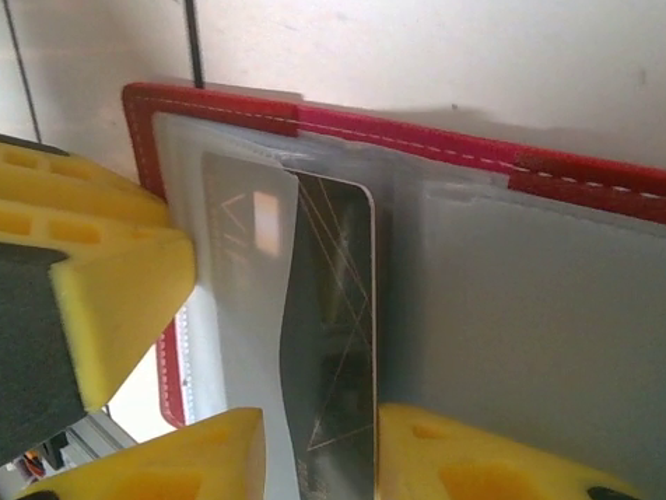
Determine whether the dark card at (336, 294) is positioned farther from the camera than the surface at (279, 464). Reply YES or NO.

NO

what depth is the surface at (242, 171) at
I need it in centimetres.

I'd estimate 10.8 centimetres.

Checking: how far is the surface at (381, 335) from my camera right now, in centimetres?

The surface at (381, 335) sits about 10.1 centimetres away.

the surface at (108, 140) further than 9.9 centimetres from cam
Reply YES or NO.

YES

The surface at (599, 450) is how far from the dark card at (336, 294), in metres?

They're about 0.045 metres apart.

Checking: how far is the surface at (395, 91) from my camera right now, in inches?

The surface at (395, 91) sits about 3.4 inches away.

